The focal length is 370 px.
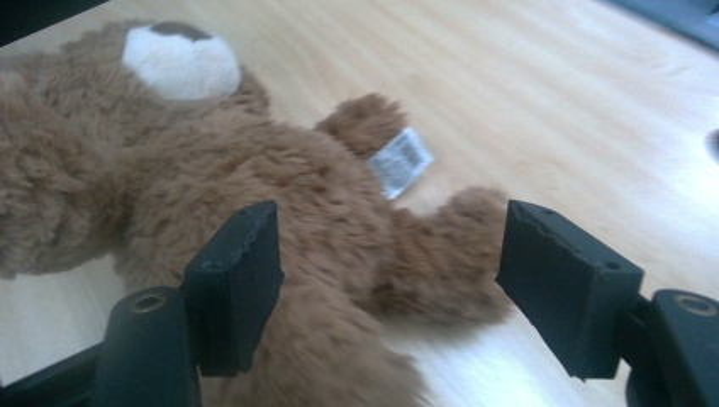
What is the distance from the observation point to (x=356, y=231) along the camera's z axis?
199 mm

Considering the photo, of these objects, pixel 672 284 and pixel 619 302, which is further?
pixel 672 284

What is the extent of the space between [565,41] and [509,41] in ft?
0.168

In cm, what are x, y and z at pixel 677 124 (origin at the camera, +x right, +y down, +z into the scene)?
(25.0, -6.1, 28.7)

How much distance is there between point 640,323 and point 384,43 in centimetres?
33.8

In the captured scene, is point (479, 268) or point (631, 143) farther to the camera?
point (631, 143)

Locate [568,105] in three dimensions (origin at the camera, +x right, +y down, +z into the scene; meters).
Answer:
(0.173, -0.080, 0.302)

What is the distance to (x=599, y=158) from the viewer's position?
0.276 m

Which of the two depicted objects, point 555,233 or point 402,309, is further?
point 402,309

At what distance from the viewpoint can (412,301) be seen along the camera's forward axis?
0.212 m

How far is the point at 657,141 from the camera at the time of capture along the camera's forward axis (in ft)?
0.919

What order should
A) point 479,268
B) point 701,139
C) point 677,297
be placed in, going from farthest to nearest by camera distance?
point 701,139, point 479,268, point 677,297

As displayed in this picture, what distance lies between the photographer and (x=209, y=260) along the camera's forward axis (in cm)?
7.1

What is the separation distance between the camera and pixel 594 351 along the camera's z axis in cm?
7.1

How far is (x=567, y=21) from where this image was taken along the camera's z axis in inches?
13.95

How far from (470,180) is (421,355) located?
0.422ft

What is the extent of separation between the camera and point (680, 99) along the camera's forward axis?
11.76 inches

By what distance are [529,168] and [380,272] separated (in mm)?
148

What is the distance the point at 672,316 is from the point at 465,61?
0.315 m

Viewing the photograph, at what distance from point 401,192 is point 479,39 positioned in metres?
0.187

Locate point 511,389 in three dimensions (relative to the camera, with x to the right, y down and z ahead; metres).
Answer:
(0.085, 0.104, 0.205)

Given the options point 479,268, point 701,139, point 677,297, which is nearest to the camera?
point 677,297

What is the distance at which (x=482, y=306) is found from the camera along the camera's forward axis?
0.675 ft
